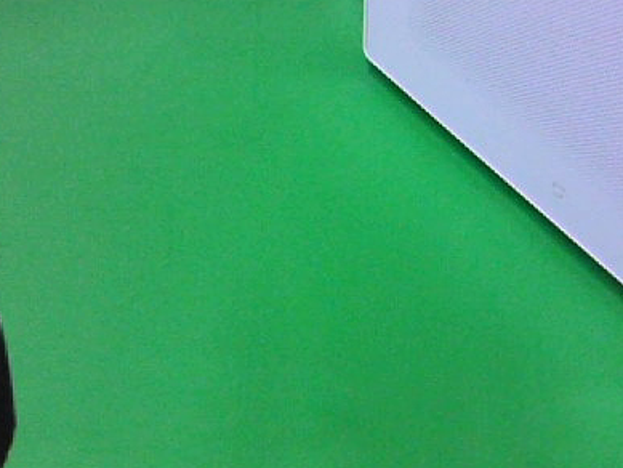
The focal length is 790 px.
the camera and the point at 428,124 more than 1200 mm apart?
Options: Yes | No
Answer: No
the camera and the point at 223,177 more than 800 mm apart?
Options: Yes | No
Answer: No
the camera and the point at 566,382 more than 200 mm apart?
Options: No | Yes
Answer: Yes
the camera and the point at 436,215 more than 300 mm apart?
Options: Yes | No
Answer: Yes
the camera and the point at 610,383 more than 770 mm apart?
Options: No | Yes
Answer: No
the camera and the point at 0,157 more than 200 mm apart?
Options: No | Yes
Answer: Yes
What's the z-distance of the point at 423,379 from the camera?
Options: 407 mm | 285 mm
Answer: 407 mm
